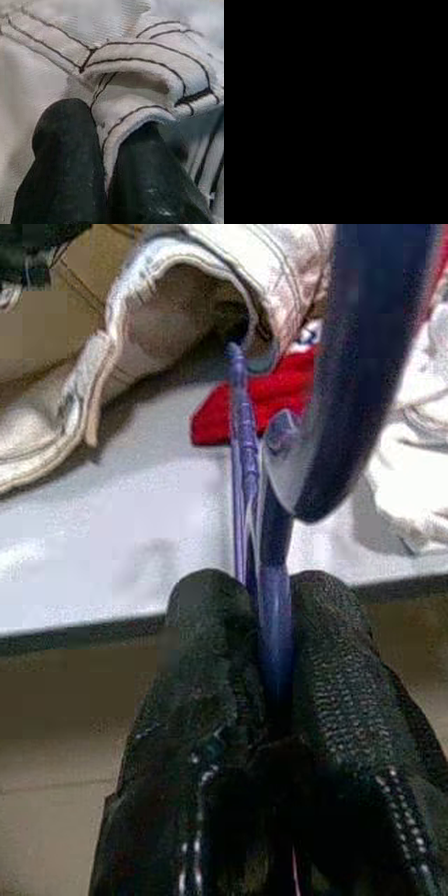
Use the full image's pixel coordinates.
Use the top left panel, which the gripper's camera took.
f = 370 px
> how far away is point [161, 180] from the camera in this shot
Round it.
~6 cm.
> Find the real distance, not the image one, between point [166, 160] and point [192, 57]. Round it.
~3 cm.
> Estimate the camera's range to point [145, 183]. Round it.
~6 cm.
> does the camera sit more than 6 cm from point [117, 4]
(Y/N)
Y.
